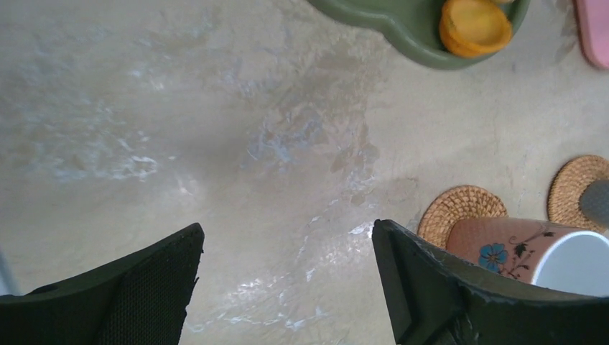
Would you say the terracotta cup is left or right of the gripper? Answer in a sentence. To grasp the terracotta cup, the jaws have to slide right.
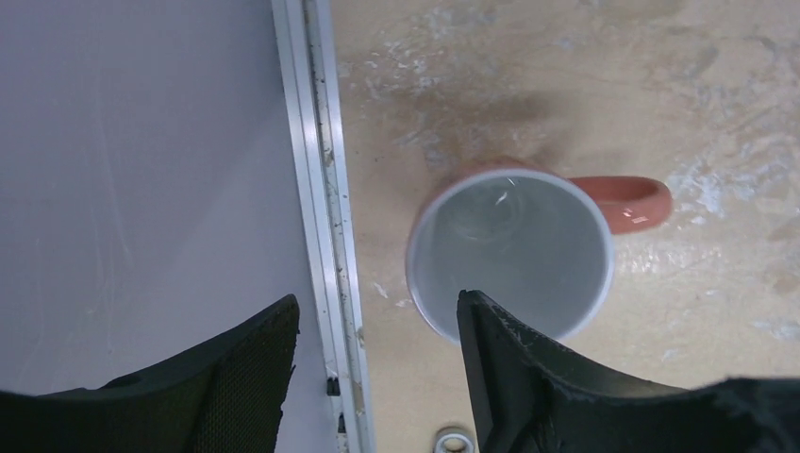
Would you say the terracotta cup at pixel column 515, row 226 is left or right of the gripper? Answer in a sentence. To grasp the terracotta cup, the jaws have to slide right.
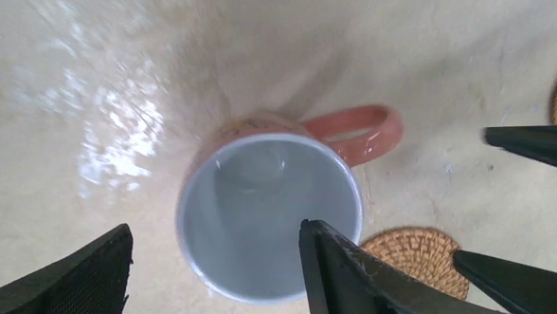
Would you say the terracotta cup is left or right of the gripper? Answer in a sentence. To grasp the terracotta cup, the jaws have to slide right.
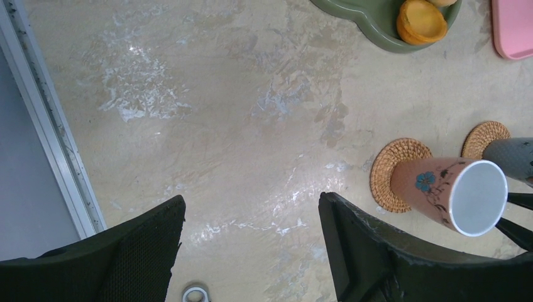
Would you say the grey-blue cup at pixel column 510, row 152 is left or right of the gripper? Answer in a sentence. To grasp the grey-blue cup at pixel column 510, row 152, the jaws have to slide right.
